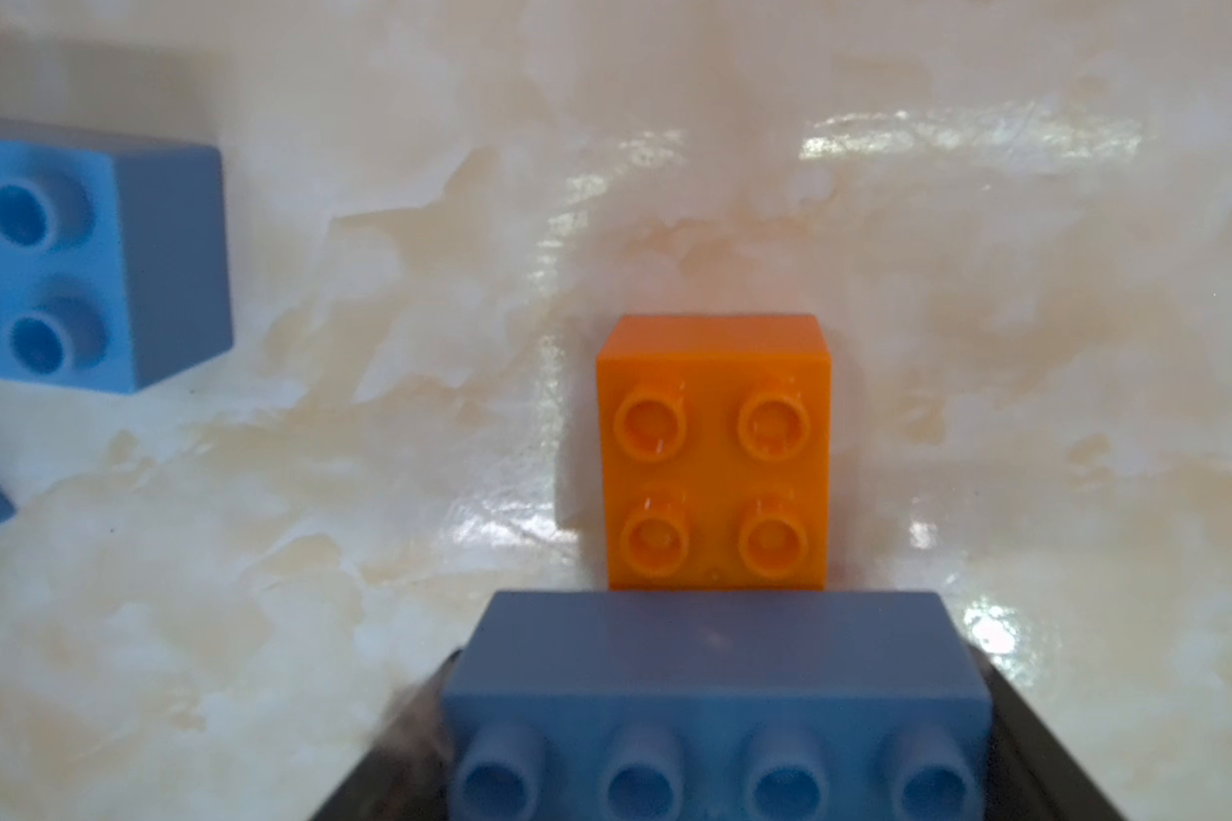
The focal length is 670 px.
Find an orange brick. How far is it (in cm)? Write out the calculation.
Position in the image: (715, 455)
Endpoints: (600, 452), (830, 452)
Apparent size = 830 - 600 = 230 px
Actual size ≈ 3.2 cm
Depth = focal length × actual size / apparent size = 670 × 3.2 / 230 = 9.3 cm
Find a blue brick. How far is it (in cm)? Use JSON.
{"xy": [719, 724], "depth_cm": 7.6}
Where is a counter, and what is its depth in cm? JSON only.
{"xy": [1093, 248], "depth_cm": 10.4}
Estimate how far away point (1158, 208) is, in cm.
10.2
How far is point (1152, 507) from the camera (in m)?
0.113
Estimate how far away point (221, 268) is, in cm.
10.9
